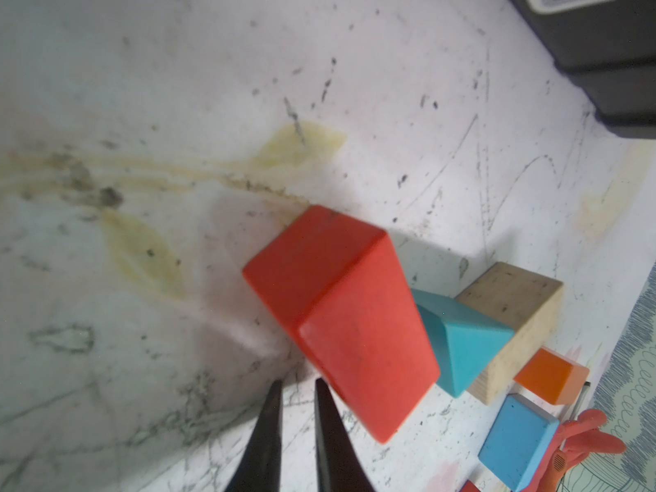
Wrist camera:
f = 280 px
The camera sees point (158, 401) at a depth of 72 millimeters.
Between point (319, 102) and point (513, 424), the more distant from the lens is point (513, 424).
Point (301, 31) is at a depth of 66 millimeters.
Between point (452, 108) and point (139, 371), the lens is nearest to point (139, 371).
